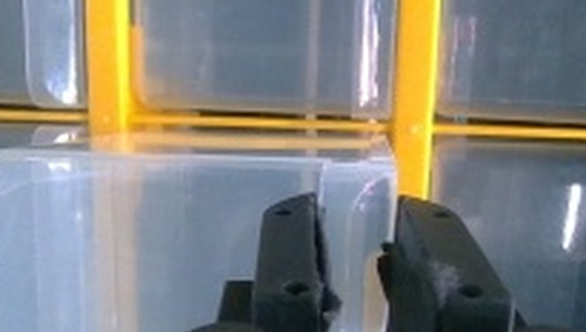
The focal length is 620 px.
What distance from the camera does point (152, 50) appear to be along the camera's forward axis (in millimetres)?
198

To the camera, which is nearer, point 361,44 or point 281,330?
point 281,330

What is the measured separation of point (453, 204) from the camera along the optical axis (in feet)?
0.65

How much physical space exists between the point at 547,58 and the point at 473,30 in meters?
0.02

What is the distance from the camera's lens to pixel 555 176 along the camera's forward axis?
19.5 centimetres

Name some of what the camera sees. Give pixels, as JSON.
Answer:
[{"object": "clear drawer", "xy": [161, 290]}]

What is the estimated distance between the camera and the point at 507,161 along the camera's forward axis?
19.6 cm

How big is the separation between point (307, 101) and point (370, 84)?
0.02 meters

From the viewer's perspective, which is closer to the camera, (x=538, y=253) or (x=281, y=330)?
(x=281, y=330)

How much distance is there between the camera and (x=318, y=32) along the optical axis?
0.19 m

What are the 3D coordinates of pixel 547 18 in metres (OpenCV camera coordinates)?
(0.077, -0.044, 0.192)

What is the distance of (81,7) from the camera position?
0.19m

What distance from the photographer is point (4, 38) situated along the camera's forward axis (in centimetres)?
20.0

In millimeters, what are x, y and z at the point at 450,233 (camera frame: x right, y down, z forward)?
(24, 10, 93)

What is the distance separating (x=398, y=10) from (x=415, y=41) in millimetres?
10

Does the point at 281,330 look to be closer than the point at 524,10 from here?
Yes

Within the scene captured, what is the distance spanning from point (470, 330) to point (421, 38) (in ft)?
0.42

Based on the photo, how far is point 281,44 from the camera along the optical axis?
195 millimetres
